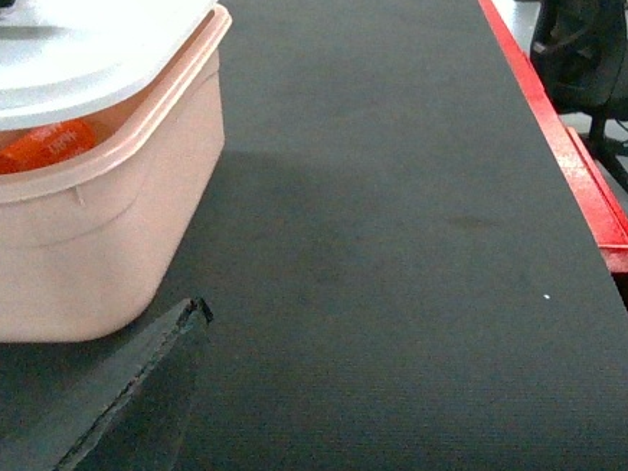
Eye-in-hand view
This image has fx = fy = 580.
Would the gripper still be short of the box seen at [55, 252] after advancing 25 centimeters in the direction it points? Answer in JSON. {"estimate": false}
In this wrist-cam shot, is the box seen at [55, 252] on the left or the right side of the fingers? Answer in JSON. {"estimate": "left"}
